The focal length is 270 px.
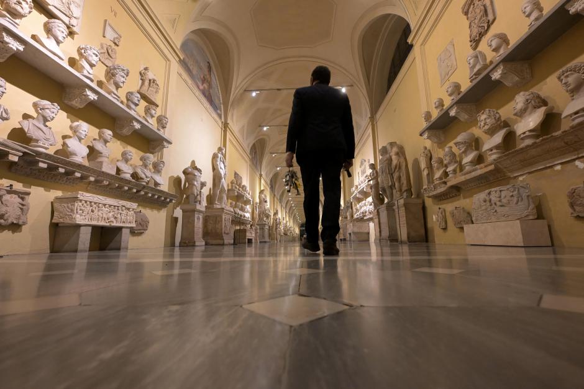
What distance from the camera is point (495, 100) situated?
152 inches

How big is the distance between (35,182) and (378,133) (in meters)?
9.85

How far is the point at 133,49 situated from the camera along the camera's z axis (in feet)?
17.7

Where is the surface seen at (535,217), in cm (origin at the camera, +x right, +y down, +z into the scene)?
(266, 25, 296)

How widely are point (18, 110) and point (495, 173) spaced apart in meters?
6.08

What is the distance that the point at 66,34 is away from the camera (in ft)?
12.3

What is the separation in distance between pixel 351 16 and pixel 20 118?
900 cm

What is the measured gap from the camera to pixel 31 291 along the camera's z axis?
2.59ft

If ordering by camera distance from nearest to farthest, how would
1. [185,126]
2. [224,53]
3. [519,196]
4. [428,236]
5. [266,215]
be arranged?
[519,196]
[428,236]
[185,126]
[224,53]
[266,215]

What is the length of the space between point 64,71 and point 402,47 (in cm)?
838

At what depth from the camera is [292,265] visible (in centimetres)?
150

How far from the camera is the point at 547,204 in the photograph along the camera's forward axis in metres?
2.97

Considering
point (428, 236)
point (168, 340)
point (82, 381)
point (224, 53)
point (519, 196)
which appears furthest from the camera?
point (224, 53)

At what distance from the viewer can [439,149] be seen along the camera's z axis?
538 centimetres

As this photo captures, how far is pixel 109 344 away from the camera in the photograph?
360mm

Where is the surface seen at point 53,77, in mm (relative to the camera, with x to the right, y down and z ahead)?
(-3214, -1584, 3664)

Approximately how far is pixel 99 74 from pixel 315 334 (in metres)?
5.62

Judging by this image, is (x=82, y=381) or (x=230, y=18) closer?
(x=82, y=381)

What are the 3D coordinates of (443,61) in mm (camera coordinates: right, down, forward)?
(2895, -2534, 5176)

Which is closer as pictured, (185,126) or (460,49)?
(460,49)

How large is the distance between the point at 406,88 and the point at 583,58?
16.1 feet

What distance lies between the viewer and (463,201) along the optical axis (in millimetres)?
4598
